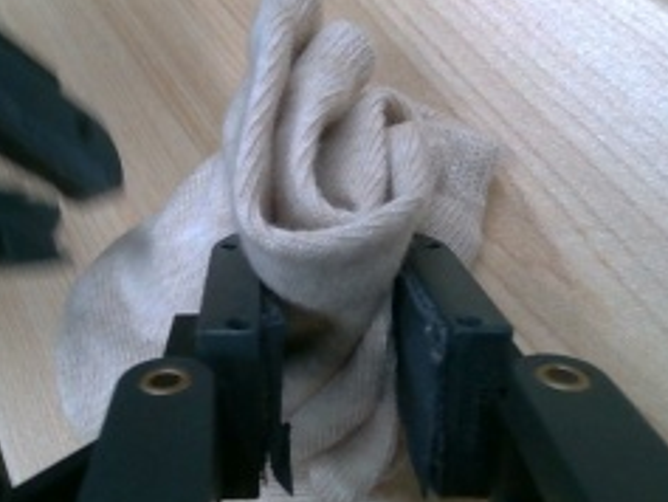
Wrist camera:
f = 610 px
> What depth does the camera see the spot at pixel (x=587, y=353) at, in cm? Leave out the unit.
10.3
> How far does the spot at pixel (x=1, y=297) lie from the point of view of this shot, in cm? Leave out the unit.
15.4
> distance the spot at pixel (x=331, y=227) and the spot at pixel (x=587, y=353)
Give it in cm. Leave out the unit.
5.2
> Could you estimate how far the spot at pixel (x=331, y=227) is from the camera, in cm? Leave out the unit.
7.7
> What's the depth to the spot at pixel (x=432, y=455), in cm? Leave out the unit.
7.4
> Which of the spot at pixel (x=613, y=176) or the spot at pixel (x=308, y=241) is the shorter distance from the camera?
spot at pixel (x=308, y=241)
> dist the spot at pixel (x=613, y=176) to the spot at pixel (x=308, y=241), in cm? Leave out the unit.
6.3
> How far away does the spot at pixel (x=452, y=196) sit from the point where this was shot, in cm? Leave out the unit.
10.1
